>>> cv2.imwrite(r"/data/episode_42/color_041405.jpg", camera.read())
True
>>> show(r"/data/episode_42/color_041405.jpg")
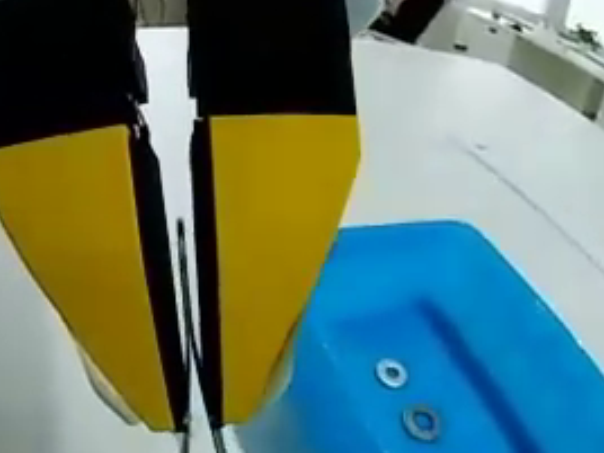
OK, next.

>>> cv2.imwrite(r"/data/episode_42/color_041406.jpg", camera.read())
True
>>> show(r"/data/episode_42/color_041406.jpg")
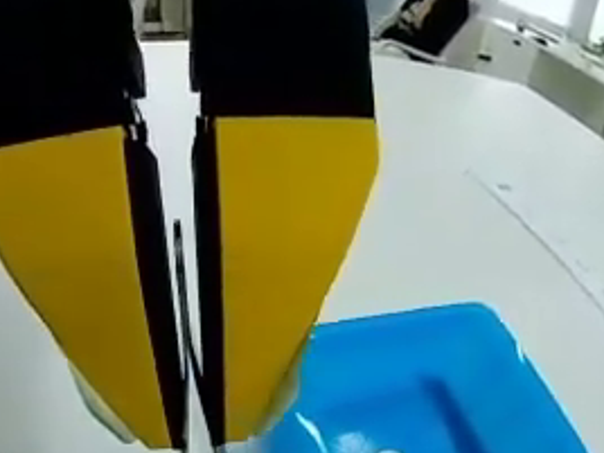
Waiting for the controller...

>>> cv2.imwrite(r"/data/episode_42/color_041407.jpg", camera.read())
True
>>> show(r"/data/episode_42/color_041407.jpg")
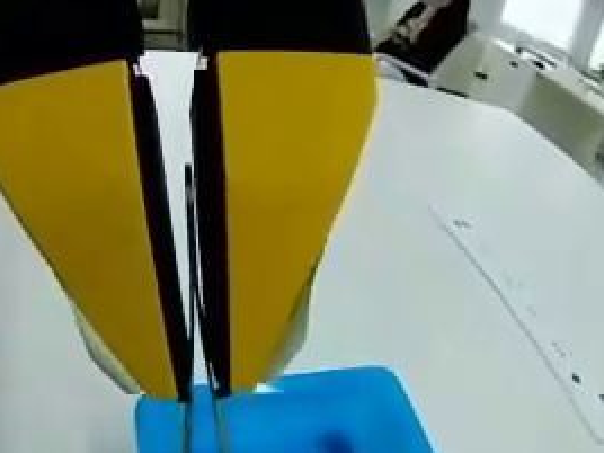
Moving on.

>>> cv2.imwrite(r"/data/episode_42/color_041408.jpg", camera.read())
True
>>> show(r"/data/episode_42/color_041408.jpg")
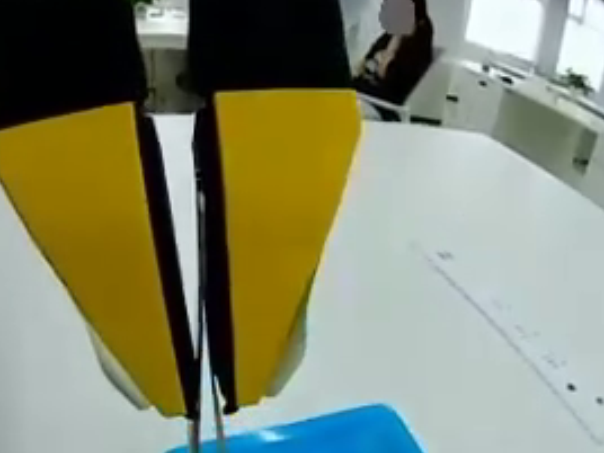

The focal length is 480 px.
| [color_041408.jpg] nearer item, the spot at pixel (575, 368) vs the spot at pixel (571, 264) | The spot at pixel (575, 368). |
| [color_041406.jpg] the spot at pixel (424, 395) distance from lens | 23.4 centimeters. |
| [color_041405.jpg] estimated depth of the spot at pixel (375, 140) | 45.7 centimeters. |
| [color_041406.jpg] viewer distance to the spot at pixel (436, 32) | 210.4 centimeters. |
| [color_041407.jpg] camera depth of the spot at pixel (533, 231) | 53.2 centimeters. |
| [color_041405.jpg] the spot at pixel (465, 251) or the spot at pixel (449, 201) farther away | The spot at pixel (449, 201). |
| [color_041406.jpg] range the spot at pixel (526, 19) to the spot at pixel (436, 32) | 306.1 centimeters. |
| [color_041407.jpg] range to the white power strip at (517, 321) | 37.8 centimeters. |
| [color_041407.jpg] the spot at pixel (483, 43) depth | 353.0 centimeters. |
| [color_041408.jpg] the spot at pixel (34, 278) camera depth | 34.2 centimeters. |
